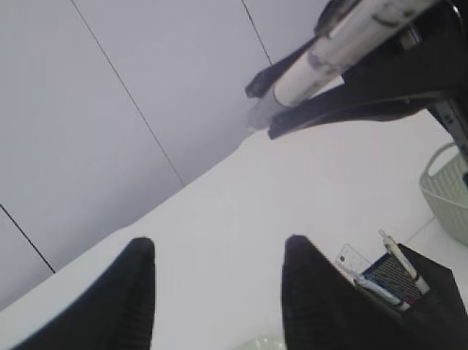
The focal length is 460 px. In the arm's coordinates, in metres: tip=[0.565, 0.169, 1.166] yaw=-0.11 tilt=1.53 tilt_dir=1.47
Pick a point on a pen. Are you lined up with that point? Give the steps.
Pen: at (350, 27)
Where the gripper would land, going straight down: below the image
Error right in the image ≈ 0.057 m
Error up in the image ≈ 0.032 m
Image right, in the arm's axes = (cos(yaw), sin(yaw)) = (cos(-0.11), sin(-0.11)) = (0.994, -0.110)
Image up, in the arm's axes = (-sin(yaw), cos(yaw)) = (0.110, 0.994)
Move = error right * image right + error up * image up = 0.057 * (0.994, -0.110) + 0.032 * (0.110, 0.994) = (0.060, 0.026) m
Goal = tip + move = (0.565, 0.169) + (0.060, 0.026) = (0.625, 0.195) m
Distance to move = sqrt(0.060^2 + 0.026^2) = 0.065 m
Lined up (within 0.02 m)? 0.065 >= 0.02, so no
